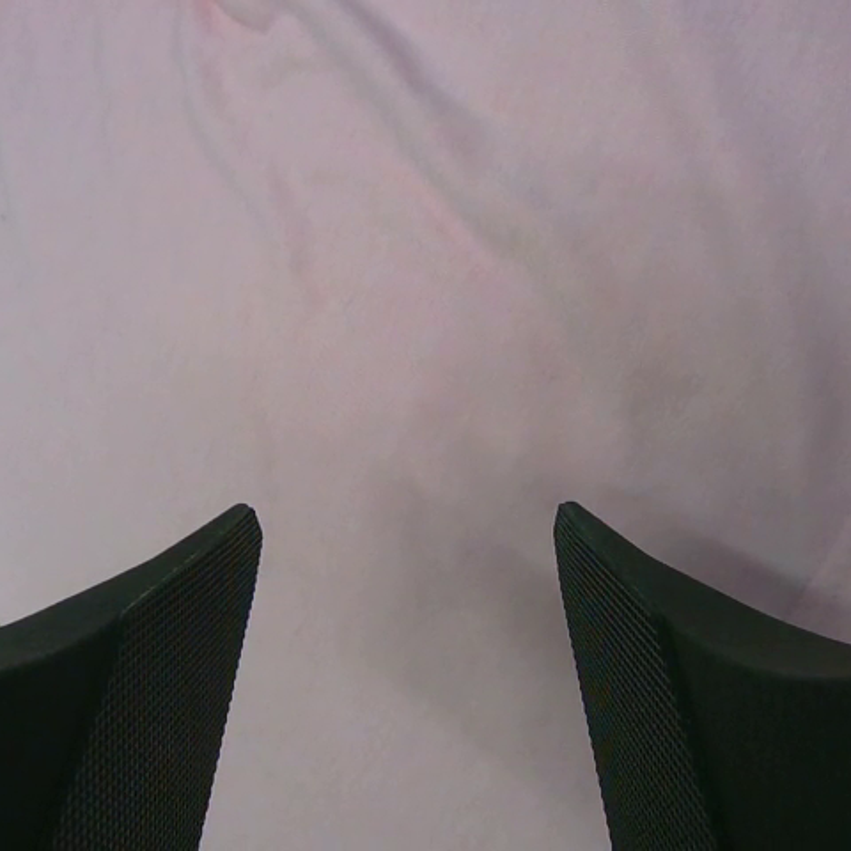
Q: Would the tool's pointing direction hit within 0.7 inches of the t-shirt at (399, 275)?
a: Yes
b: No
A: a
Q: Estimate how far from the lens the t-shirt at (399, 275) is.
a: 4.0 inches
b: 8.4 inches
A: b
